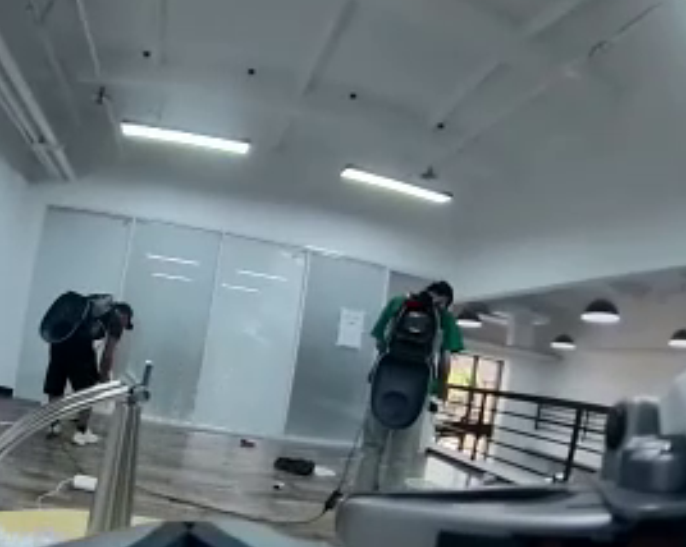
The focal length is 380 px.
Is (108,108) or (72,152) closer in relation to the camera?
(108,108)

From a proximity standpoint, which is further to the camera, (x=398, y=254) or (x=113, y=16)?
(x=398, y=254)

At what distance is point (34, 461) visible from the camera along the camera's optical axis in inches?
71.35

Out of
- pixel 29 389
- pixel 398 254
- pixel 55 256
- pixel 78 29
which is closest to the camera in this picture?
pixel 78 29

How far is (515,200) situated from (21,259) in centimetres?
626.0

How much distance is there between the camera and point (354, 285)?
17.664ft

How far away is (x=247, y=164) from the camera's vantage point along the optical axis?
506.4cm

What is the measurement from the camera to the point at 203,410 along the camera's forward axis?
166.64 inches

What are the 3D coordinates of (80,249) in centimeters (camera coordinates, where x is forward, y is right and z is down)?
(396.0, -311.0, -39.5)

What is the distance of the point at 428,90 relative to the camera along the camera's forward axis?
14.081ft

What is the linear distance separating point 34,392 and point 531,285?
6.115 meters

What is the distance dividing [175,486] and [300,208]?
3872mm

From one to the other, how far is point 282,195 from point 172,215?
4.874ft

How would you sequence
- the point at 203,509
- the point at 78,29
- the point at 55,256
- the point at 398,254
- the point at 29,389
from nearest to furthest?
the point at 203,509, the point at 78,29, the point at 29,389, the point at 55,256, the point at 398,254

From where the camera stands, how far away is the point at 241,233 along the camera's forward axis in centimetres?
484.9

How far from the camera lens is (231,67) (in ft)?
12.902

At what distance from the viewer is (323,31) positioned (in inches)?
138.80

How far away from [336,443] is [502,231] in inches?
138.51

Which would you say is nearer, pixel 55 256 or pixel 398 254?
pixel 55 256

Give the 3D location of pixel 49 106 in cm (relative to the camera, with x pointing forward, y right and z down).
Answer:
(350.6, -318.6, -215.3)

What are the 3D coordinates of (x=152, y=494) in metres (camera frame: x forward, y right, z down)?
(1.977, -1.118, 1.419)

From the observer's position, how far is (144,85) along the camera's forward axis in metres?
3.628

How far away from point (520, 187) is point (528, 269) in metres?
1.041
